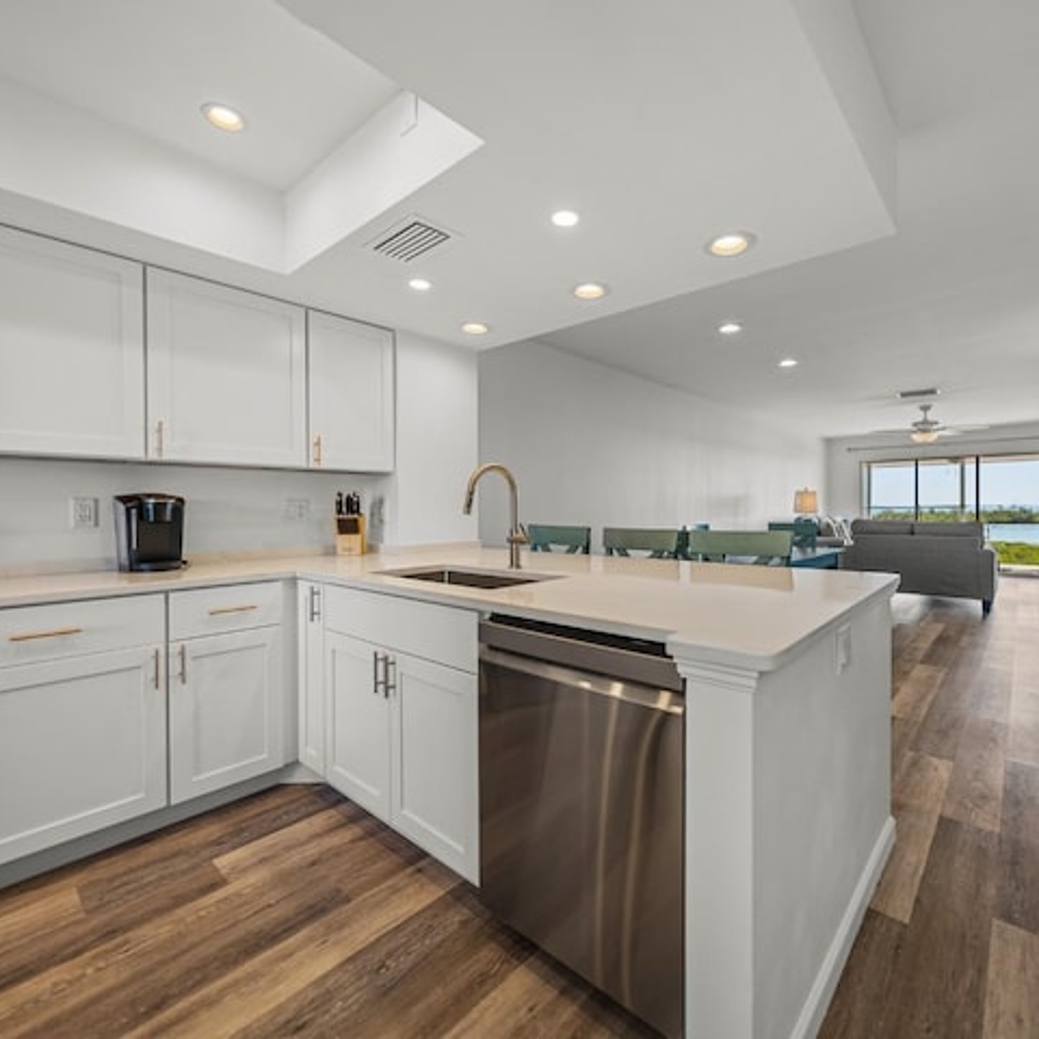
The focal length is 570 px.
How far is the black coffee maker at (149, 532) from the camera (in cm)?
229.9
